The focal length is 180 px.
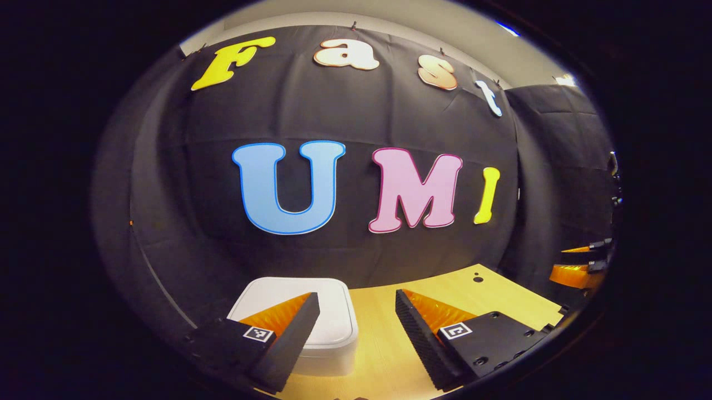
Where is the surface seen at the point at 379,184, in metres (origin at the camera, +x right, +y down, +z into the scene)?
(0.071, -0.075, 0.554)

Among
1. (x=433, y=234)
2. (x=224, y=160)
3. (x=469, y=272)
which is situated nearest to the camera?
(x=224, y=160)

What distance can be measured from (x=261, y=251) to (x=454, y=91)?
103.5 centimetres

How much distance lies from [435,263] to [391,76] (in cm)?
89.5

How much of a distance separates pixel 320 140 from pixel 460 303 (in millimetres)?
865

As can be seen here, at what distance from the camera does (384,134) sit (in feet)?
1.690

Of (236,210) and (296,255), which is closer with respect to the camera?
(236,210)

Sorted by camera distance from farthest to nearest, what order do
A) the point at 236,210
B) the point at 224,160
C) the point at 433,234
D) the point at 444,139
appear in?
the point at 433,234
the point at 444,139
the point at 236,210
the point at 224,160

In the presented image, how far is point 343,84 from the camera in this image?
0.445 meters

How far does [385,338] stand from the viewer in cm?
41.9

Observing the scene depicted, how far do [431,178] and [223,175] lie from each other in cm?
68.3

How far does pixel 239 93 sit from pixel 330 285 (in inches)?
26.79

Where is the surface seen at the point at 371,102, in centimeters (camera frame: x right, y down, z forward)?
(4.6, -37.5, 48.0)

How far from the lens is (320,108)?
451 millimetres

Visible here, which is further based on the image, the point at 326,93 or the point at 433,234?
the point at 433,234

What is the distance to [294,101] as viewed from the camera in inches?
16.78

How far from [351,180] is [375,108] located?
0.278 meters

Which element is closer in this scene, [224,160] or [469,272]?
[224,160]

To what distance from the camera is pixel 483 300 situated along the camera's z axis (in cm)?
51.8

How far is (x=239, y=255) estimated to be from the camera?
0.513 meters

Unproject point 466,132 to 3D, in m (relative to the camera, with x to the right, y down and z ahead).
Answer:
(0.443, -0.337, 0.566)

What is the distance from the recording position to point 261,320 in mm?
84

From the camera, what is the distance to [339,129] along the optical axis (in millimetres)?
482
